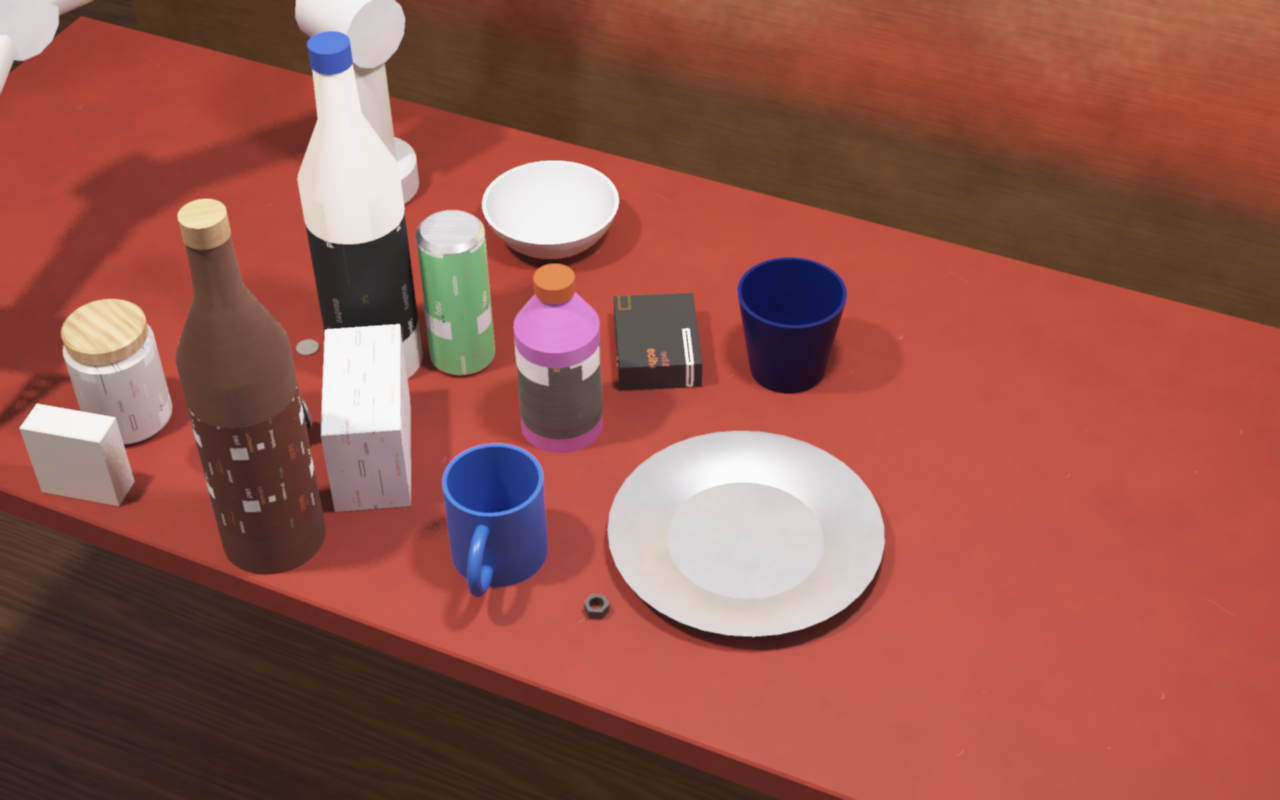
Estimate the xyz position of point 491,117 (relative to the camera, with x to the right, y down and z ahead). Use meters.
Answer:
(-0.152, -0.290, 1.832)

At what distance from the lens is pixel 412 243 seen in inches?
62.11

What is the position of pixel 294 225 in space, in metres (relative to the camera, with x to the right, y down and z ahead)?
(-0.309, -0.156, 1.598)

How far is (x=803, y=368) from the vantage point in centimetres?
140.9

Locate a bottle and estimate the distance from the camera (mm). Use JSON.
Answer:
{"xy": [355, 209], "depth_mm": 1317}

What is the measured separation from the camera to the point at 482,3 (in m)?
1.740

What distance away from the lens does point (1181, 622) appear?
1261mm

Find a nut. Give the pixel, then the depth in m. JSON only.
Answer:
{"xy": [596, 601], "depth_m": 1.274}

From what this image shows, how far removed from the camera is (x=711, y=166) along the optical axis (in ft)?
5.745

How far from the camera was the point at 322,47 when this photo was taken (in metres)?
1.257

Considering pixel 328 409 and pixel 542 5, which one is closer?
pixel 328 409

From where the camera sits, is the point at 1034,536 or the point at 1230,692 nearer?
the point at 1230,692

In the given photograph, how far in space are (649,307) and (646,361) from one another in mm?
66

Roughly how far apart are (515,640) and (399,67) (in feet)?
2.607

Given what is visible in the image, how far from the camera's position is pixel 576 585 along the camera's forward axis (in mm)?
1290

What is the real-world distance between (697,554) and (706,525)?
0.097 feet

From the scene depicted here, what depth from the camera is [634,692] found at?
1221mm

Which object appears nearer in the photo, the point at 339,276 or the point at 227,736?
the point at 339,276

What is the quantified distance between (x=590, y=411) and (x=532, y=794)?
0.907 meters
